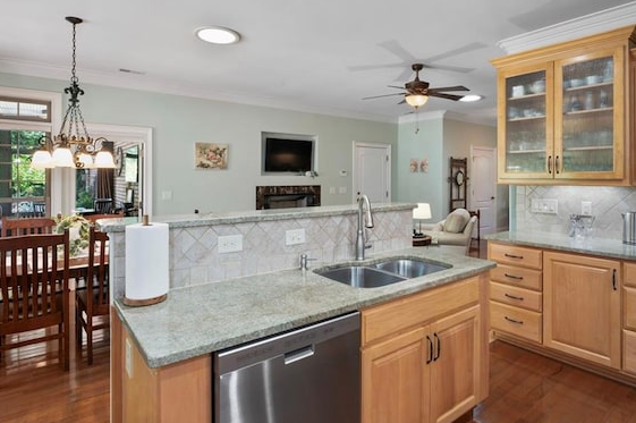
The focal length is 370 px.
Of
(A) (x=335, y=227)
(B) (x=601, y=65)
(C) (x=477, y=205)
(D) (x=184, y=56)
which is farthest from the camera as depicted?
(C) (x=477, y=205)

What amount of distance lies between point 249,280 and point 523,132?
8.48ft

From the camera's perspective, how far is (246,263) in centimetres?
185

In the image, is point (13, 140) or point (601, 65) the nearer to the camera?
point (601, 65)

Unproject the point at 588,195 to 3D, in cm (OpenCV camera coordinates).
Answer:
(218, -13, 290)

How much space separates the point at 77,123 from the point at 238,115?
204 cm

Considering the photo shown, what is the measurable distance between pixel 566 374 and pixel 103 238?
11.6 feet

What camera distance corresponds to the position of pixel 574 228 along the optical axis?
9.53 ft

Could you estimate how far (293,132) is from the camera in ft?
20.0

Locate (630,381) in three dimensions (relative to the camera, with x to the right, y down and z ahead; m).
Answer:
(2.07, 1.12, 2.41)

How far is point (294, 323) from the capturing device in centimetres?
131

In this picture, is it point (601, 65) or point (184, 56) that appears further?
point (184, 56)

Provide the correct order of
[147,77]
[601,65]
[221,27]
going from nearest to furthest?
[601,65] < [221,27] < [147,77]

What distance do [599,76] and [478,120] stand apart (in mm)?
5171

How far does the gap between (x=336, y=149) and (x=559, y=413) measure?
5162 millimetres

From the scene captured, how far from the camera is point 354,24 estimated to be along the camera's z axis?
2.93 meters

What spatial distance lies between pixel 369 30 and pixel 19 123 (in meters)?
3.88

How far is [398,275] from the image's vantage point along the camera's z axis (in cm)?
217

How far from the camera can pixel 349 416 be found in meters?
1.49

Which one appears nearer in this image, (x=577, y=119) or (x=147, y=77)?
(x=577, y=119)

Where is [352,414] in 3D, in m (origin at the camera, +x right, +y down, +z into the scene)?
(0.14, 0.81, 1.50)

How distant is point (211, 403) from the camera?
3.83ft

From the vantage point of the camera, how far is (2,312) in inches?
104
